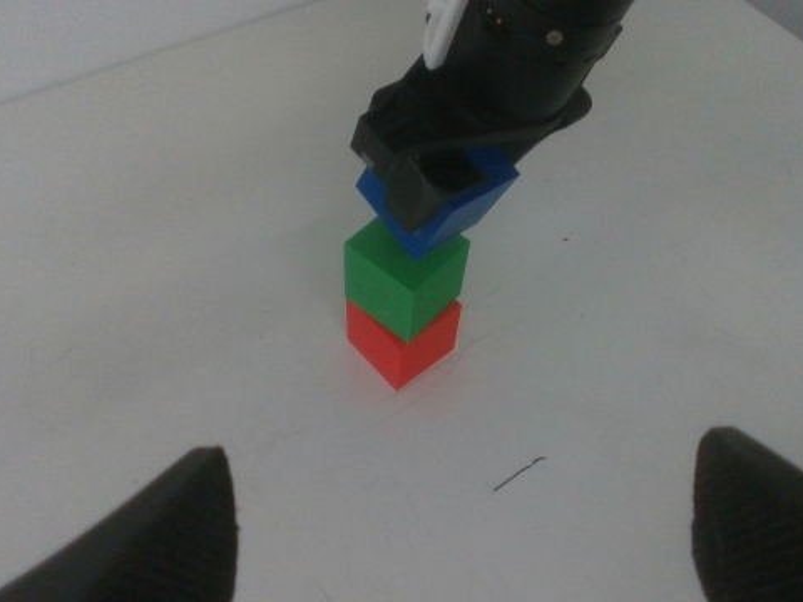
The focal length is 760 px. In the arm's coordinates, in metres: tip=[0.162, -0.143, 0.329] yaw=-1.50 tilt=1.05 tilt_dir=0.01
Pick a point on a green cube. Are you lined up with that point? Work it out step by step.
Green cube: at (404, 290)
Spot straight below the gripper: below the image
Gap right in the image ≈ -0.010 m
Gap up in the image ≈ 0.205 m
Image right, in the arm's axes = (cos(yaw), sin(yaw)) = (cos(-1.50), sin(-1.50)) = (0.071, -0.997)
Image up, in the arm's axes = (-sin(yaw), cos(yaw)) = (0.997, 0.071)
Move = gap right · image right + gap up · image up = -0.010 · (0.071, -0.997) + 0.205 · (0.997, 0.071) = (0.204, 0.025) m
New position = tip + move = (0.162, -0.143) + (0.204, 0.025) = (0.366, -0.118) m
Length of the move = √(0.204² + 0.025²) = 0.206 m
Lined up (within 0.02 m)? 0.206 ≥ 0.02, so no
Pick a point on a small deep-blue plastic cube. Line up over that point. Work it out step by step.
Small deep-blue plastic cube: at (459, 214)
Spot straight below the gripper: below the image
Gap right in the image ≈ 0.015 m
Gap up in the image ≈ 0.200 m
Image right, in the arm's axes = (cos(yaw), sin(yaw)) = (cos(-1.50), sin(-1.50)) = (0.071, -0.997)
Image up, in the arm's axes = (-sin(yaw), cos(yaw)) = (0.997, 0.071)
Move = gap right · image right + gap up · image up = 0.015 · (0.071, -0.997) + 0.200 · (0.997, 0.071) = (0.200, -0.001) m
New position = tip + move = (0.162, -0.143) + (0.200, -0.001) = (0.362, -0.144) m
Length of the move = √(0.200² + (-0.001)²) = 0.200 m
Already lined up (within 0.02 m)? 0.200 ≥ 0.02, so no
